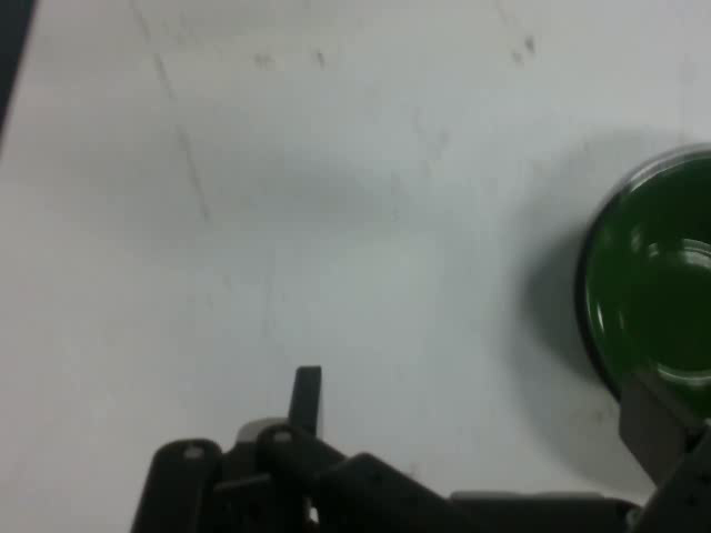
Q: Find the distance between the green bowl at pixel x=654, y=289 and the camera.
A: 37.0 centimeters
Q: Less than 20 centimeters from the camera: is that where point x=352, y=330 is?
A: no
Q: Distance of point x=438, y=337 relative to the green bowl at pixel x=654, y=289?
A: 12.0 centimeters
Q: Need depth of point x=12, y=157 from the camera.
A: 41.7 centimeters
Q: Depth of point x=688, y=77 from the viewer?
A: 40.0 centimeters
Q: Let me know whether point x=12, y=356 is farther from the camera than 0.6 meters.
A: no
